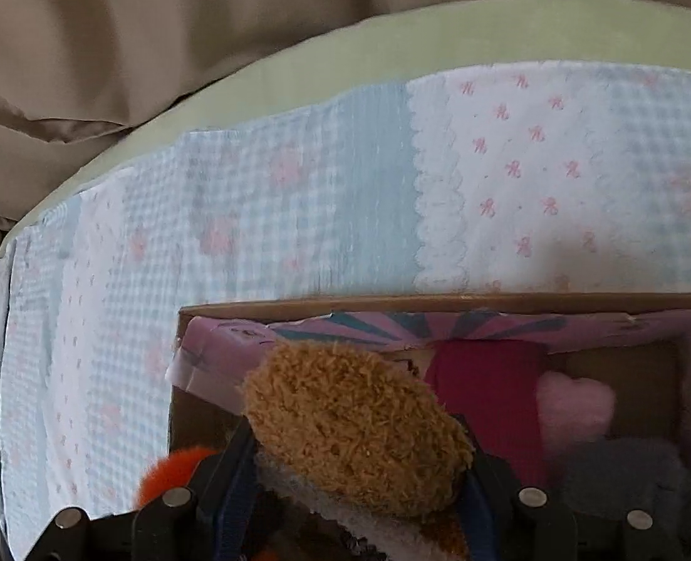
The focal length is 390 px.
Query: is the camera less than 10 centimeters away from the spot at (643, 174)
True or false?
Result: false
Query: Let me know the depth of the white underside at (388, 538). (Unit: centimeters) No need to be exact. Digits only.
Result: 8
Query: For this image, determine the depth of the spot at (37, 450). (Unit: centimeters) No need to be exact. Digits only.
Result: 46
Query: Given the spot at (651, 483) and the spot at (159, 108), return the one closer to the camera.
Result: spot at (651, 483)
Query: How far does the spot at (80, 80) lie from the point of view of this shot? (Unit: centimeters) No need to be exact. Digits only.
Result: 42
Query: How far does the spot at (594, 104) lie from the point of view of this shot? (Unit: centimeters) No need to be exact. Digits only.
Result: 24
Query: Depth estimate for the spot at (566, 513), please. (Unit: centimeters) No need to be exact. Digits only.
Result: 6
